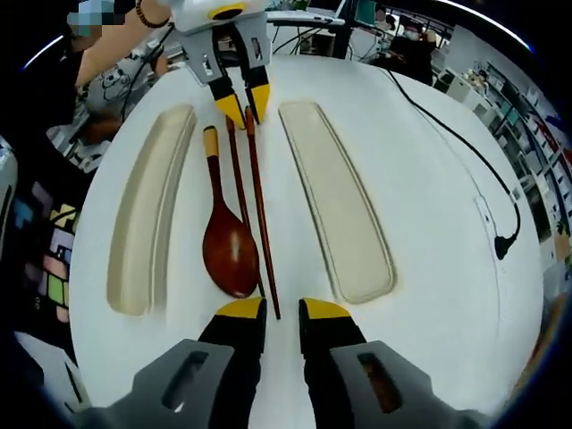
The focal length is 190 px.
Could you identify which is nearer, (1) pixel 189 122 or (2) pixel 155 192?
(2) pixel 155 192

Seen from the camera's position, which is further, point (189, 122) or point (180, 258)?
point (189, 122)

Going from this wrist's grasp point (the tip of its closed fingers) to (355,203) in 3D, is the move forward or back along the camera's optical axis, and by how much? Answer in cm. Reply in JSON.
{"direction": "forward", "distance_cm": 2.9}

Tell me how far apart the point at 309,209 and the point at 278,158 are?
61 mm

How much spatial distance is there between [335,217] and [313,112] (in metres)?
0.15

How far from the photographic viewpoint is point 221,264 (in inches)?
4.69

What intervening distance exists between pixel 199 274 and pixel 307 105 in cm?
23.7

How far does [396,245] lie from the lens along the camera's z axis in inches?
5.50

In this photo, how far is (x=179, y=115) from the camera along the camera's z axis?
0.656 feet

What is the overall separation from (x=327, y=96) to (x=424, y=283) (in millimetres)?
275

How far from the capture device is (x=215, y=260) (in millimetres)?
120

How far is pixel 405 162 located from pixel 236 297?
22.6 cm

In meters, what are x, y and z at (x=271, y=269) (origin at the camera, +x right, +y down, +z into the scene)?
(-0.009, 0.040, 0.130)

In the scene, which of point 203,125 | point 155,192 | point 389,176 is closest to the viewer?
point 155,192

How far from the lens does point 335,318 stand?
7.9 cm

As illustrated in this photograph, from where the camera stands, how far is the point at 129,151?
0.599ft

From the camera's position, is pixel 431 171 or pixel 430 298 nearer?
pixel 430 298

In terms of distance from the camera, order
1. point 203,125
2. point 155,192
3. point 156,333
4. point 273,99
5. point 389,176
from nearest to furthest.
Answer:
point 156,333 < point 155,192 < point 389,176 < point 203,125 < point 273,99

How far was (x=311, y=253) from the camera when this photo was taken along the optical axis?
0.14m

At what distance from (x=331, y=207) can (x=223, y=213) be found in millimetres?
87

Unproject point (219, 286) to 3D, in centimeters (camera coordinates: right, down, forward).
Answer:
(-4.5, 5.0, 11.9)

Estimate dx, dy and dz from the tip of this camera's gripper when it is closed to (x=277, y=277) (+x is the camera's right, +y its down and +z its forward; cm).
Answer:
(-1.6, -1.1, 0.0)

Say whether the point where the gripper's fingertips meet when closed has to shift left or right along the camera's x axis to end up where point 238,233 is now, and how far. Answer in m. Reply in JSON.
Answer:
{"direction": "left", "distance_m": 0.043}

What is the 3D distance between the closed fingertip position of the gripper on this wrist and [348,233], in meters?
0.06

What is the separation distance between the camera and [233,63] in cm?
28.9

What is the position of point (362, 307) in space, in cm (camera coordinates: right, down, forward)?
(5.8, 6.9, 11.8)

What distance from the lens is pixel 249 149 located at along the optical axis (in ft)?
0.59
